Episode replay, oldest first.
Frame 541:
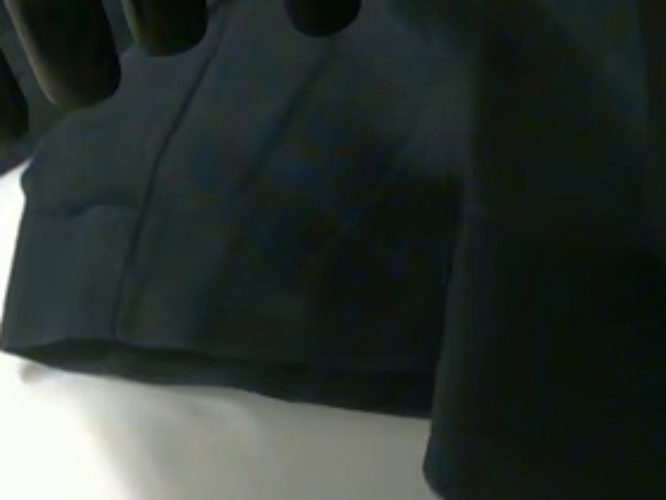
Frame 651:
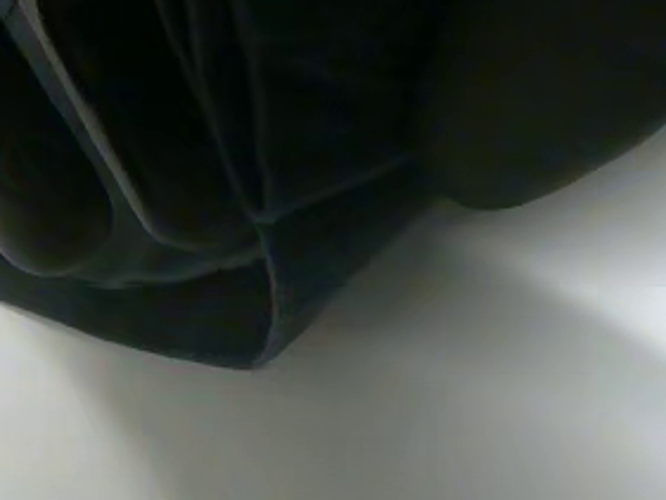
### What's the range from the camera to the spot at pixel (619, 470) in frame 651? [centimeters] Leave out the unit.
16.4

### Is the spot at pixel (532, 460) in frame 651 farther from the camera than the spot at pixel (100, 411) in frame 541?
No

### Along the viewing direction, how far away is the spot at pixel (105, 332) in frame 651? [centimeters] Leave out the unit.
20.2

